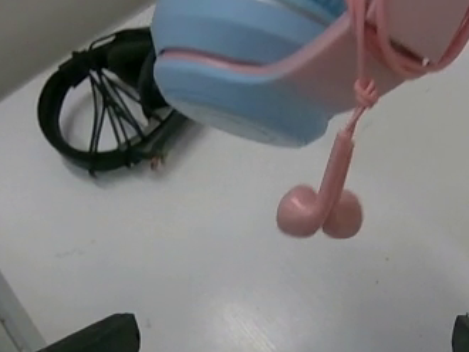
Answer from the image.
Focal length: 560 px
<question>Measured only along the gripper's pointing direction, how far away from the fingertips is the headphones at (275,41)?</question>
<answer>8.6 cm.</answer>
